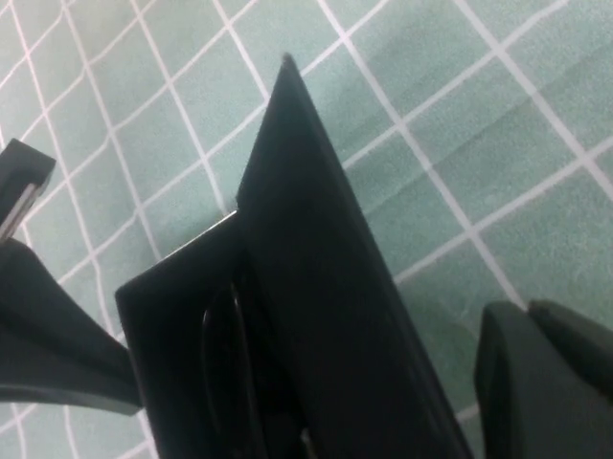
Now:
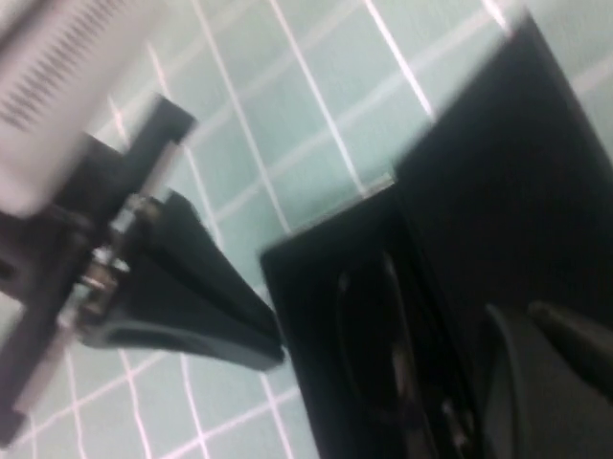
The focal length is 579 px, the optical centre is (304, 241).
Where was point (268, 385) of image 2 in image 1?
[145, 424]
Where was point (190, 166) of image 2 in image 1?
[70, 200]
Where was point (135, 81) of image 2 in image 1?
[20, 115]
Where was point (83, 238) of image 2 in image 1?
moved
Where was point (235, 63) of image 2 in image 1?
[112, 94]
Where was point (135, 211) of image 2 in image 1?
moved
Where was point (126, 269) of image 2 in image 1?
moved
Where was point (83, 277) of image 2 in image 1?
moved
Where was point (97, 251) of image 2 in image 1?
moved
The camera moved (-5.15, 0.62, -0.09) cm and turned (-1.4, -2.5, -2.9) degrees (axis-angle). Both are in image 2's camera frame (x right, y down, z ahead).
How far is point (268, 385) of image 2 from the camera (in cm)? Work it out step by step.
In image 1: (145, 424)
Lens distortion: small
With the camera's turn undone = (145, 424) rotated by (1.4, 2.5, 2.9) degrees = (164, 399)
Disparity in x = 164 − 268 = -104 px
Pixels from centre = 164 − 304 = -140 px
Depth = (focal length × move right − pixels from centre × move ahead) / disparity = (579 × (-5.15) − (-140) × (-0.09)) / (-104) = (-2981.85 − 12.6) / (-104) = -2994.45 / (-104) = 28.8 cm
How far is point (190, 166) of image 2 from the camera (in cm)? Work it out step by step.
In image 1: (70, 200)
Lens distortion: small
With the camera's turn undone = (70, 200) rotated by (1.4, 2.5, 2.9) degrees = (101, 176)
Disparity in x = 101 − 190 = -89 px
Pixels from centre = 101 − 304 = -203 px
Depth = (focal length × move right − pixels from centre × move ahead) / disparity = (579 × (-5.15) − (-203) × (-0.09)) / (-89) = (-2981.85 − 18.27) / (-89) = -3000.12 / (-89) = 33.7 cm
